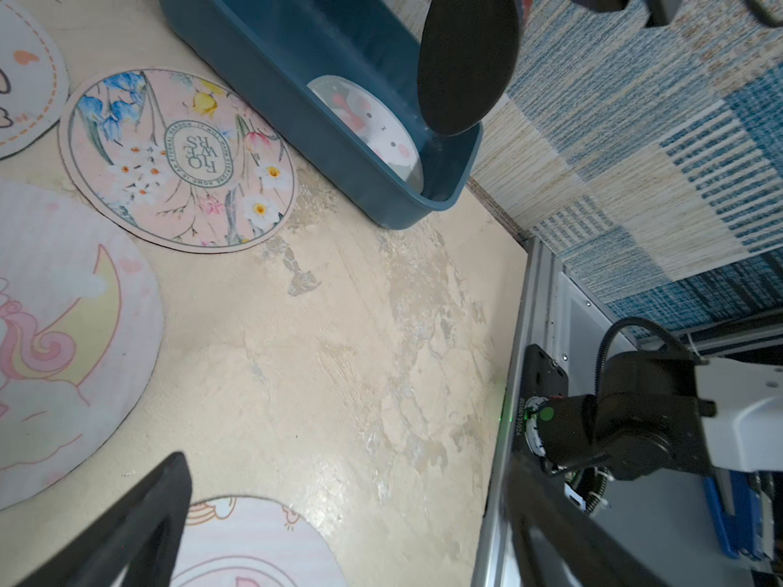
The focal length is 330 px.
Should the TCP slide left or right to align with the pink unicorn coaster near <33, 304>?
left
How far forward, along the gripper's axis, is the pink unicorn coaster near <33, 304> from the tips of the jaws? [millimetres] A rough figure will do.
99
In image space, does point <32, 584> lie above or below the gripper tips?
below
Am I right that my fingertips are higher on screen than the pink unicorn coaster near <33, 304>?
no
